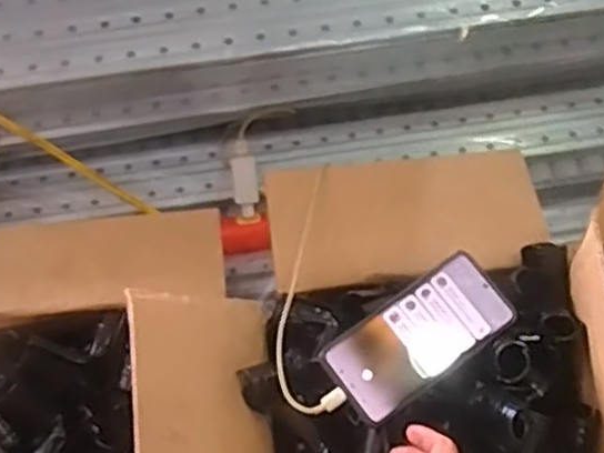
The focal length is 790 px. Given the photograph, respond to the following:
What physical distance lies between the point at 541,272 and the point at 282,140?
1.315 feet

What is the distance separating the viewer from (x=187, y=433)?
62.8 centimetres

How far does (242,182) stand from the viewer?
3.079ft

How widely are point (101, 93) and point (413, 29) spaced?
0.37 meters

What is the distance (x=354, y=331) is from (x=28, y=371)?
0.29 m

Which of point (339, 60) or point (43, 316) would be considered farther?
point (339, 60)

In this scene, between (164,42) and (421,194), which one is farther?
(164,42)

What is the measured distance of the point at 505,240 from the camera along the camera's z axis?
74.7cm

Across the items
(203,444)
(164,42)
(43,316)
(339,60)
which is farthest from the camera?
(339,60)

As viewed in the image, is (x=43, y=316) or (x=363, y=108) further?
(x=363, y=108)

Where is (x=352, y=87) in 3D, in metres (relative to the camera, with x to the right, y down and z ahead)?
(0.060, -0.167, 0.946)

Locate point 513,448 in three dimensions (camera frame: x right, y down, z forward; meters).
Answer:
(0.169, 0.177, 0.635)

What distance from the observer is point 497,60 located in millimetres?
961

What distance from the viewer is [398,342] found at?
0.66m

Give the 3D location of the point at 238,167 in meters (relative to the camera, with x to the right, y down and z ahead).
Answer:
(-0.076, -0.071, 0.940)

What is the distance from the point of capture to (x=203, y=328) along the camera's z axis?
26.58 inches

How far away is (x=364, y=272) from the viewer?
725 mm

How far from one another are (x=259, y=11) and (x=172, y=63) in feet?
0.37

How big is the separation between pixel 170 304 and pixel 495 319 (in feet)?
0.90

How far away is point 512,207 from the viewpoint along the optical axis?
767mm

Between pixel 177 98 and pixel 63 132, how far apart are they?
14.4 cm

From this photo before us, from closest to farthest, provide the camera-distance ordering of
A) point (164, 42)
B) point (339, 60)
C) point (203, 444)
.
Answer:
point (203, 444), point (164, 42), point (339, 60)

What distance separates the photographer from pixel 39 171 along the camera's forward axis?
99.8 centimetres
